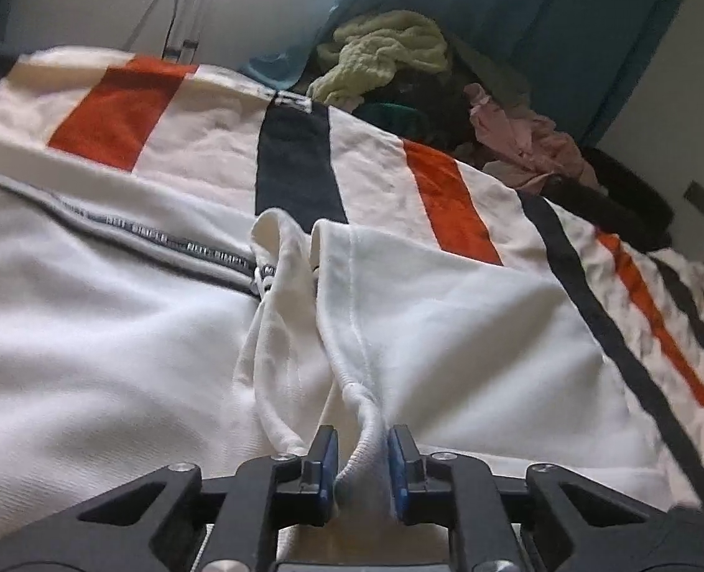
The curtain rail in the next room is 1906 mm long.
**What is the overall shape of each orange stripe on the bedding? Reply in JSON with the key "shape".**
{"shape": "long band"}

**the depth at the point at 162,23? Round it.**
133 cm.

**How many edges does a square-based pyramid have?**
A square-based pyramid has eight edges.

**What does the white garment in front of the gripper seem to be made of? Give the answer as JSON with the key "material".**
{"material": "fabric"}

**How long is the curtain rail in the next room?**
The curtain rail in the next room is 1906 mm long.

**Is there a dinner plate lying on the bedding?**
No, there isn't one.

